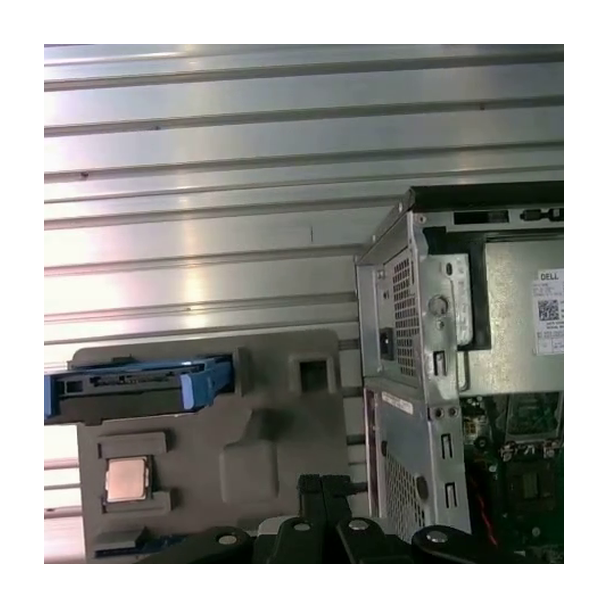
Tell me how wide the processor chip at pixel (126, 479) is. ~3.4 cm
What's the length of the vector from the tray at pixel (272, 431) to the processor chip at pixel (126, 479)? ~12.0 cm
